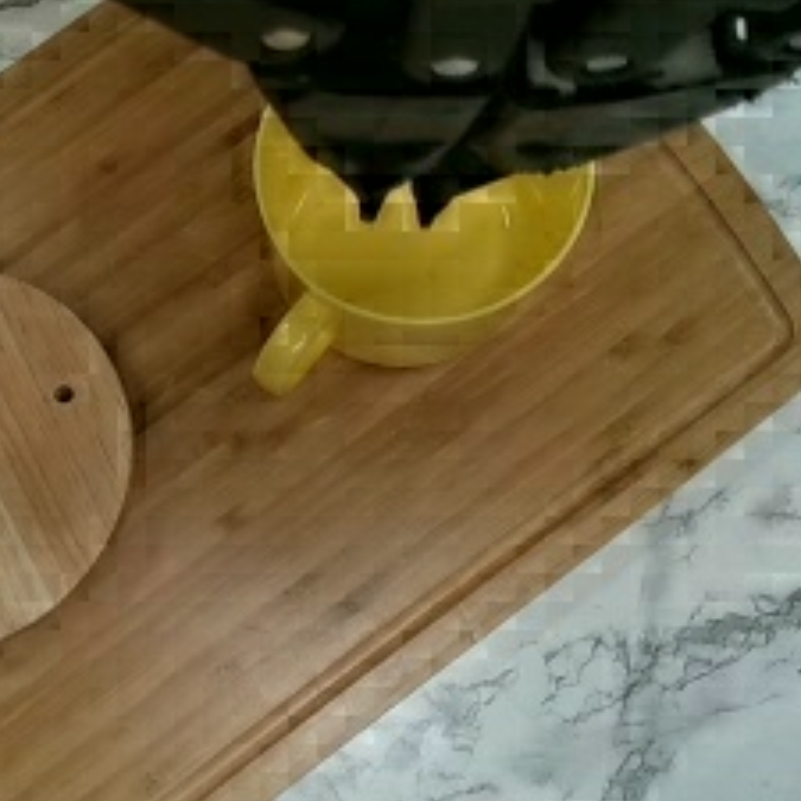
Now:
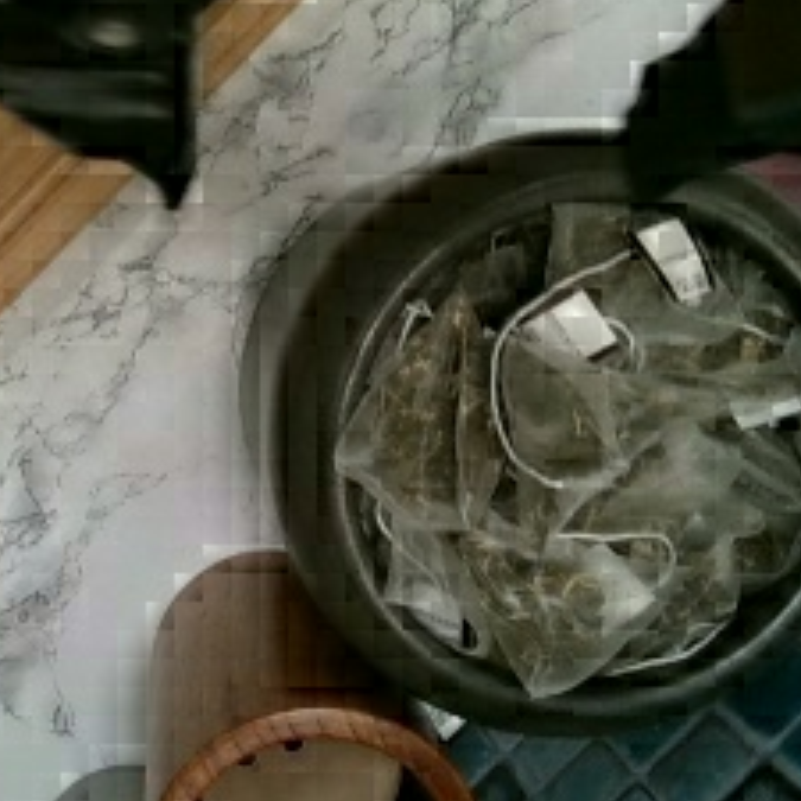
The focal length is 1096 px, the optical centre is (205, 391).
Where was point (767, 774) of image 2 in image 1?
out of view
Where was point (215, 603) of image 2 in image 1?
out of view
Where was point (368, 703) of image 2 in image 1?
out of view
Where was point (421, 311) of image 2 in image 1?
out of view
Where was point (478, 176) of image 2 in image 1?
out of view
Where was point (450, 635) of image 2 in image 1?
out of view
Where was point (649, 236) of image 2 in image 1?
out of view
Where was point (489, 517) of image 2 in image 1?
out of view
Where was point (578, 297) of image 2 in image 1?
out of view
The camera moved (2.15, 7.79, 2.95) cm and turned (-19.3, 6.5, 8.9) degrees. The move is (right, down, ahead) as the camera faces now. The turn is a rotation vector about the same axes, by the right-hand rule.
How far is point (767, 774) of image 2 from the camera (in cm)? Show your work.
In image 1: out of view, so can't triangulate
Depth by eye ≈ 31.8 cm
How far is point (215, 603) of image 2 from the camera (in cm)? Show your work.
In image 1: out of view, so can't triangulate
Depth by eye ≈ 39.1 cm
